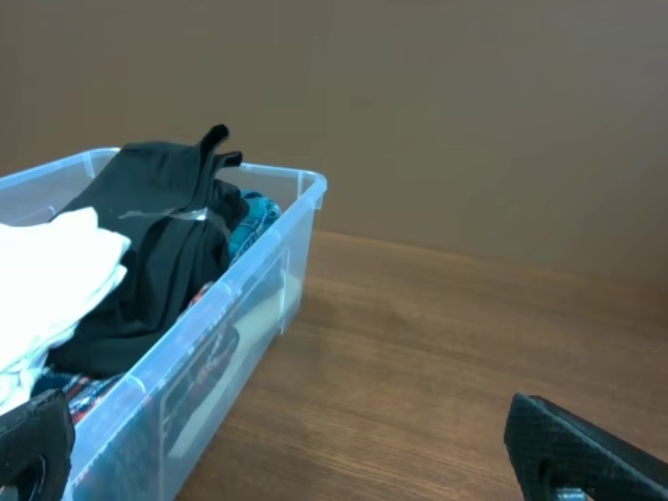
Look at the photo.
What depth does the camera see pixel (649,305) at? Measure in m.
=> Around 0.54 meters.
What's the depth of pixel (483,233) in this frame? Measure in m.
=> Its depth is about 0.61 meters.
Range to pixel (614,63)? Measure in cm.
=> The depth is 49 centimeters.
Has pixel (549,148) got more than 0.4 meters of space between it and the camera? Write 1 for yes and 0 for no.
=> 1
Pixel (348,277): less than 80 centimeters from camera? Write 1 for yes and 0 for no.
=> 1
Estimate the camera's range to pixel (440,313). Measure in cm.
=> 49 centimeters, roughly.
